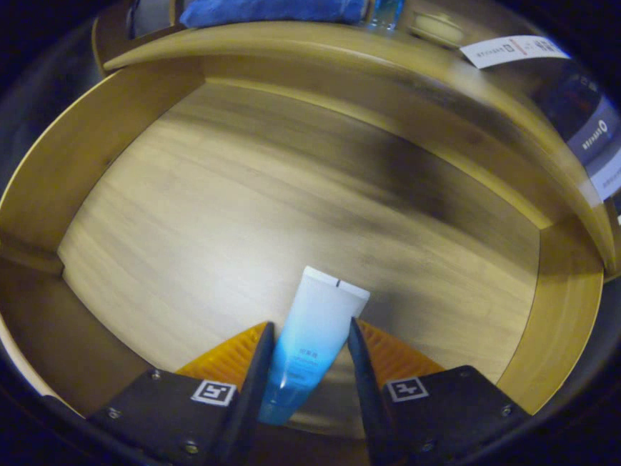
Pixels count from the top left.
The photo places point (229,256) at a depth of 15.8 centimeters.
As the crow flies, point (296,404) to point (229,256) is 12.8 centimeters.
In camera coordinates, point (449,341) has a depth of 14.1 centimeters.
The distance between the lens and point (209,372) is 8.1 centimeters.
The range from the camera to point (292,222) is 16.9 centimeters.
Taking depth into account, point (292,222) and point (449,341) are 16.5 centimeters apart.
